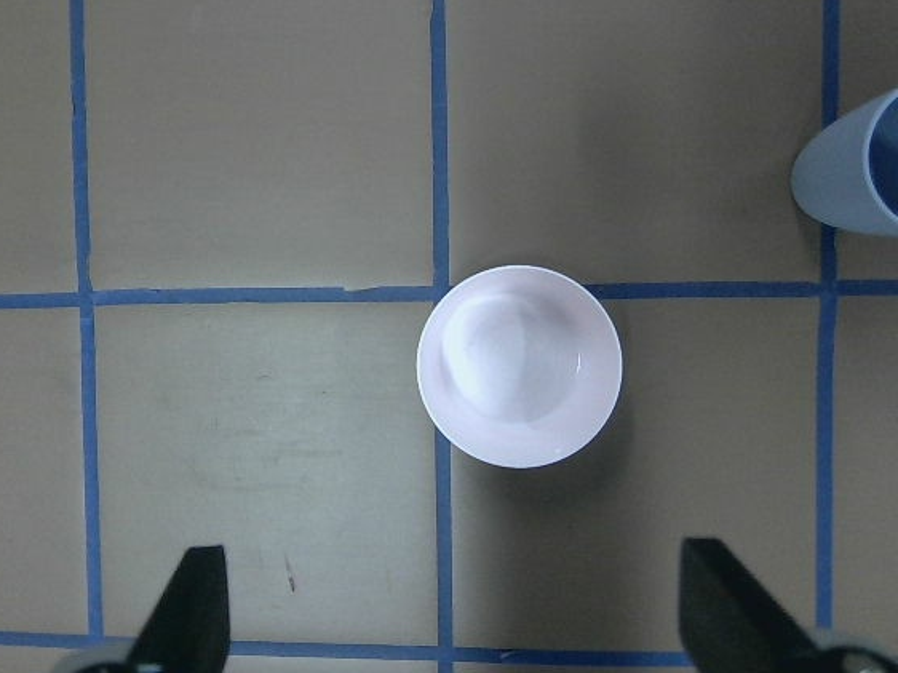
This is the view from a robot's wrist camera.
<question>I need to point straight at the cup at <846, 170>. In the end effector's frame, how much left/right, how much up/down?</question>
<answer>right 8.7 inches, up 3.7 inches</answer>
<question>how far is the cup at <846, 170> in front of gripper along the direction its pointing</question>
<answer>9.2 inches</answer>
